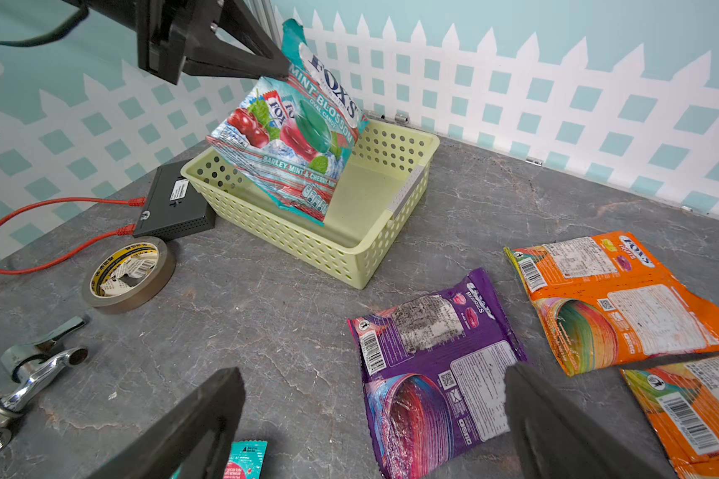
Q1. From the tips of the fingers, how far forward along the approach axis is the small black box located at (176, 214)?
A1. Around 12.3 in.

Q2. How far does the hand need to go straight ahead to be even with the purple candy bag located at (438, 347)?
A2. Around 5.0 in.

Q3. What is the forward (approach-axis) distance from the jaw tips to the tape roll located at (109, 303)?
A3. Around 7.6 in.

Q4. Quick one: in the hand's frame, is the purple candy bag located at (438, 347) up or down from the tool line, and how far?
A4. 4.8 in down.

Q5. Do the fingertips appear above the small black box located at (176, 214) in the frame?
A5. No.

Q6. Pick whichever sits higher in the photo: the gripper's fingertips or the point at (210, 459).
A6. The gripper's fingertips.

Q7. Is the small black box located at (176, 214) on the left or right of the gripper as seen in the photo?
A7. Left.

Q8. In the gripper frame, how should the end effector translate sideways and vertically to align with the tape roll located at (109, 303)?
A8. 12.3 in left, 5.3 in down.

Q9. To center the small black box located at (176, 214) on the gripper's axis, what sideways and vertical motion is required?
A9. 11.5 in left, 3.1 in down.

